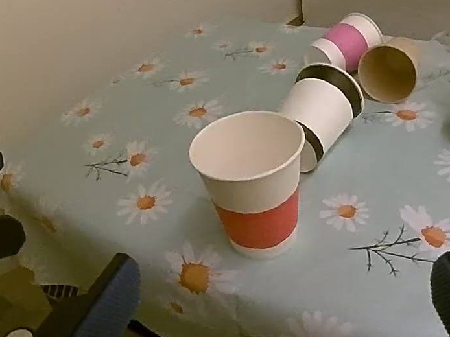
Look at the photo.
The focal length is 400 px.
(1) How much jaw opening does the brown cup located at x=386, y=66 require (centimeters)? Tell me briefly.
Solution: Close to 6.7 cm.
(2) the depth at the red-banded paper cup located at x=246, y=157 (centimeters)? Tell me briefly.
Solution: Around 26.9 cm.
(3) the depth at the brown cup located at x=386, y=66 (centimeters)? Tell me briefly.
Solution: 44.0 cm.
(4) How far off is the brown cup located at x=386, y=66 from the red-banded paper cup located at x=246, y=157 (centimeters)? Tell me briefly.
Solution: Looks like 24.6 cm.
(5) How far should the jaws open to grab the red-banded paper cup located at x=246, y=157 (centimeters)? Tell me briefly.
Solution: Looks like 6.1 cm.
